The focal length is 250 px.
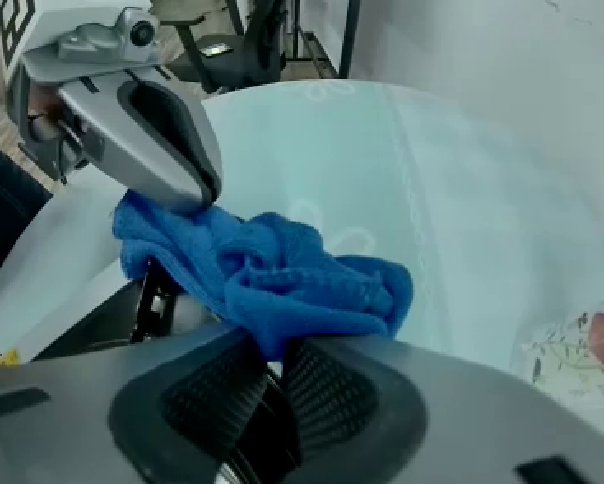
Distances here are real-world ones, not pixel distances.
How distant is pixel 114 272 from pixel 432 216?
0.30 metres

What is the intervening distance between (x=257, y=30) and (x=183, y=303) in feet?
3.57

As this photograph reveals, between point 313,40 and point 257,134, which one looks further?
point 313,40

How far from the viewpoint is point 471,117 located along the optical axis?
1.205ft

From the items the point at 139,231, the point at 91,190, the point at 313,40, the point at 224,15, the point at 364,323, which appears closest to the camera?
the point at 364,323

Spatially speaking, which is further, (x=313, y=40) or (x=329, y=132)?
(x=313, y=40)

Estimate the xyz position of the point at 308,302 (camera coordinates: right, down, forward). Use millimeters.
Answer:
(3, 23, 98)

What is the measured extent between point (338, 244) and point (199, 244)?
154 mm

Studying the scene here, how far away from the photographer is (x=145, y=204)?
0.12 m

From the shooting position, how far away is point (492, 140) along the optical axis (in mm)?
344

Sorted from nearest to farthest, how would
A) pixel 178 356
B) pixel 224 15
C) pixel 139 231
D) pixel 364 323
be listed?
pixel 178 356 < pixel 364 323 < pixel 139 231 < pixel 224 15

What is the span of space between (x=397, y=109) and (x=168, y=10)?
461.0 centimetres

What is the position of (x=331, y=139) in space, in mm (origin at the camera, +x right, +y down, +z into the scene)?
(42, -138, 317)

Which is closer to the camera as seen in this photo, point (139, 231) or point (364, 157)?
point (139, 231)

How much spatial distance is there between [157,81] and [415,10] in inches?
41.55

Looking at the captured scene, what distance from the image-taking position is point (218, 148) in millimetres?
149

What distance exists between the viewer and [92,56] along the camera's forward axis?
0.08m

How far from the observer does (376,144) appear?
1.041 feet

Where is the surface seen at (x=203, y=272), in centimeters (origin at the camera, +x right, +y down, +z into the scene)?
(-5.0, 1.7, 12.3)

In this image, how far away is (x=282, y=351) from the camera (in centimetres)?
10.5

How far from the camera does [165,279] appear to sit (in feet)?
0.42

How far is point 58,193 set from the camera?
0.25 m

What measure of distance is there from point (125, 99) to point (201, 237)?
90mm
